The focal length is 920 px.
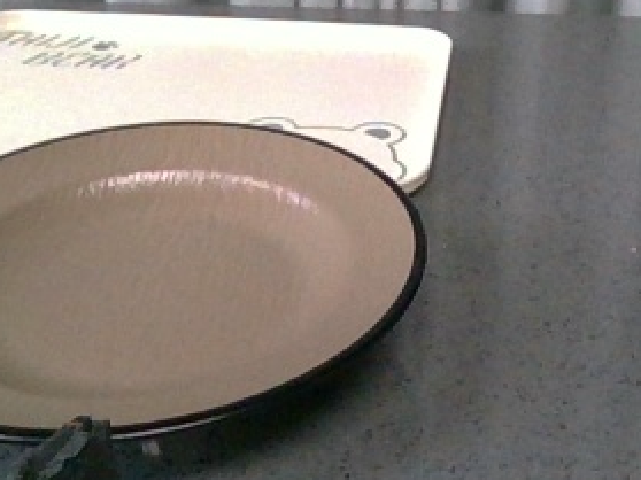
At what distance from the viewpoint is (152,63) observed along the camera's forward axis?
685 millimetres

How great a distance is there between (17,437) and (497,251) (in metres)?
0.249

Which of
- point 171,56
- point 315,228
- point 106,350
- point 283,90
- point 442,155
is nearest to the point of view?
point 106,350

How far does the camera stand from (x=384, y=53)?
0.681 metres

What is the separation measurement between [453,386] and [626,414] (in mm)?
67

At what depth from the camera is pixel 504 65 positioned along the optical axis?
0.667 meters

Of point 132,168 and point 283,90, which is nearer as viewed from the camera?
point 132,168

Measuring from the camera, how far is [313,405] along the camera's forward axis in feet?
1.160

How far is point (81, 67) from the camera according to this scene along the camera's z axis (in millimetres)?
681

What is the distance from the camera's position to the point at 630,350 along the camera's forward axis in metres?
0.373

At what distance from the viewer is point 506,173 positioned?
0.516 m

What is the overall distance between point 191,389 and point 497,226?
0.208 m

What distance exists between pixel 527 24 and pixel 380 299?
47.9 cm

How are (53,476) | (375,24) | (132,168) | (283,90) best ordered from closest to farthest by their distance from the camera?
(53,476) → (132,168) → (283,90) → (375,24)

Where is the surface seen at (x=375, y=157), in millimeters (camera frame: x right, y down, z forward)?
(33, -48, 532)

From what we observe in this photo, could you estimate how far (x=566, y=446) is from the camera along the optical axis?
32.7cm

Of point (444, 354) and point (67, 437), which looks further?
point (444, 354)

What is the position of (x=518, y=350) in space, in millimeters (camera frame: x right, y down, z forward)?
(83, 46, 376)

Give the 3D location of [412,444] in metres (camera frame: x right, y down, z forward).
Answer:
(0.034, 0.075, 0.332)

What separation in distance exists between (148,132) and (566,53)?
1.197 feet

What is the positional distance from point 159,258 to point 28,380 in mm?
89

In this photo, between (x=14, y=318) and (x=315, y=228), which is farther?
(x=315, y=228)

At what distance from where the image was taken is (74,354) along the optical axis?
14.41 inches
